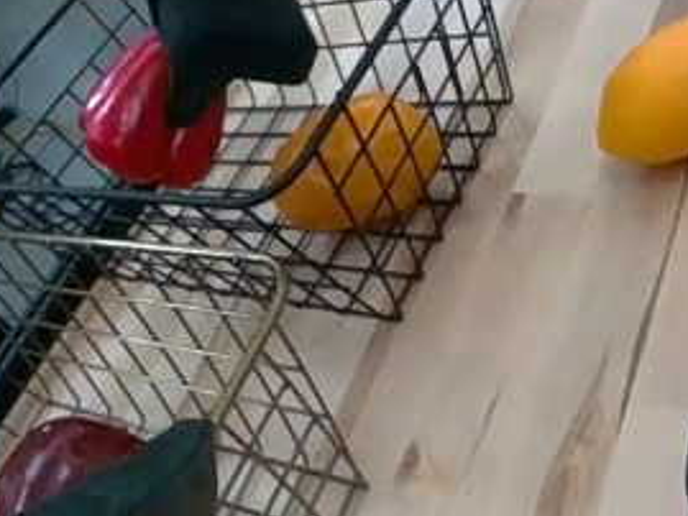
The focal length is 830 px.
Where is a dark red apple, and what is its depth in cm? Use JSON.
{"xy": [75, 445], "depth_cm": 35.0}
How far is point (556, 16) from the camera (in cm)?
50.1
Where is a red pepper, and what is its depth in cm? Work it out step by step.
Pixel: (159, 157)
Endpoints: (102, 77), (209, 172)
Size in the image = sqrt((209 - 102)^2 + (172 - 77)^2) = 143 px
Actual size: about 7.2 cm
Distance from the camera = focal length * actual size / size in the image = 830 * 7.2 / 143 = 41.8 cm
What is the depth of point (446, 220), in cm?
43.6
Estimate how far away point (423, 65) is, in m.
0.531
